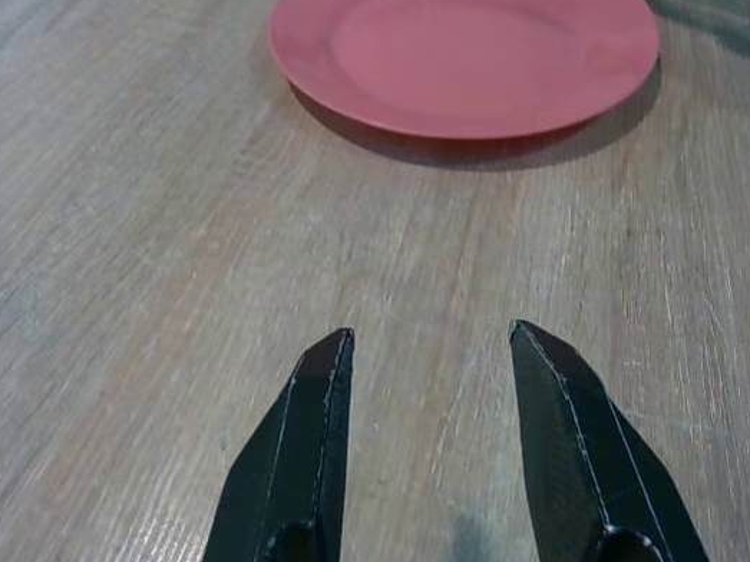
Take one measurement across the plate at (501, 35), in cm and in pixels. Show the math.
True size ≈ 21.7 cm
Edges: (270, 35), (657, 35)
Size in the image = 657 - 270 = 387 px
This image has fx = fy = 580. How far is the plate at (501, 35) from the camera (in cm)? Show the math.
Depth = focal length · true size / size in the image = 580 · 21.7 / 387 = 32.5 cm
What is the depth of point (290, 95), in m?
0.324
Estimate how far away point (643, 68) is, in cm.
30.3
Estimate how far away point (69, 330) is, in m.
0.231
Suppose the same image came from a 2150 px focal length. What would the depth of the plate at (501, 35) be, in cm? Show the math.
Depth = focal length · true size / size in the image = 2150 · 21.7 / 387 = 120.6 cm
